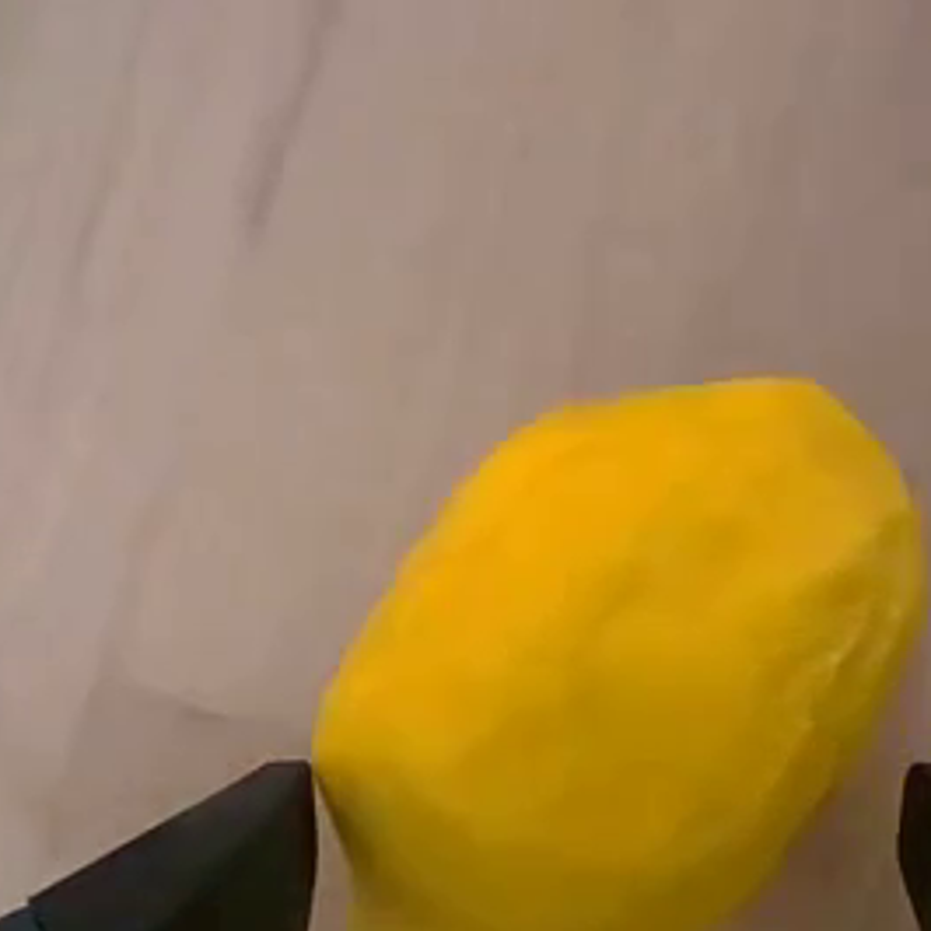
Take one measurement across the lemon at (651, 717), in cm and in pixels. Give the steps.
Real size ≈ 4.1 cm
Edges: (419, 546), (799, 826)
Size in pixels = √((799 − 419)² + (826 − 546)²) = 472 px
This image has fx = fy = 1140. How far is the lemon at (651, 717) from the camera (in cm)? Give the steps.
Distance = focal length × real size / size in pixels = 1140 × 4.1 / 472 = 9.9 cm
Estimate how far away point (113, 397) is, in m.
0.136
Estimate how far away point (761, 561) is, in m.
0.091
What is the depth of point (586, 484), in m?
0.094
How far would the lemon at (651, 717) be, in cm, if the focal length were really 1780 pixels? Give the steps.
Distance = focal length × real size / size in pixels = 1780 × 4.1 / 472 = 15.5 cm
